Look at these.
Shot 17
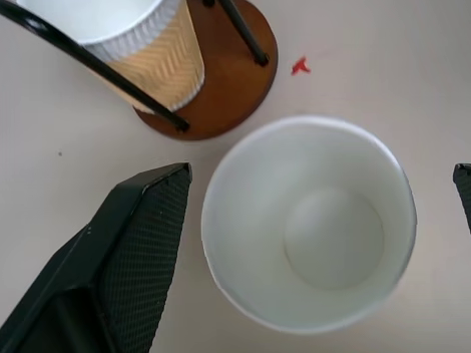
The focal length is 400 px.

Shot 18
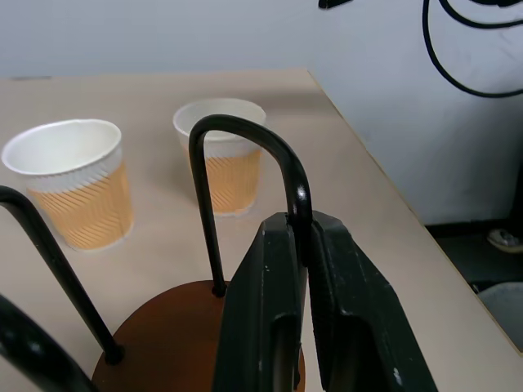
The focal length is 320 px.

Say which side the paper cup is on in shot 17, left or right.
Right
